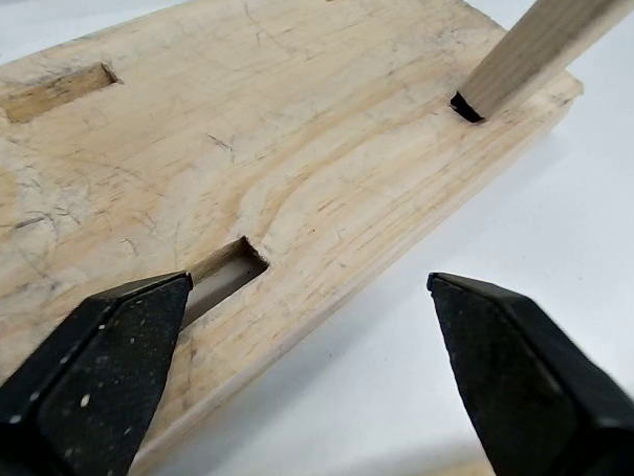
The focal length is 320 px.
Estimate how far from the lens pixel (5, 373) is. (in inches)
3.2in.
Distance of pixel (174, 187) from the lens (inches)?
4.3in.
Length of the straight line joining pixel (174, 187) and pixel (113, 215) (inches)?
0.8in.
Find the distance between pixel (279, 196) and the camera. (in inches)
4.4in.
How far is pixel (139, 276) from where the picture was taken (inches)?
3.8in.
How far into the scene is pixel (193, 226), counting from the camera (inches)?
4.1in.
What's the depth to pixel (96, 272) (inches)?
3.7in.
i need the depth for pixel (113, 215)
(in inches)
4.1in.
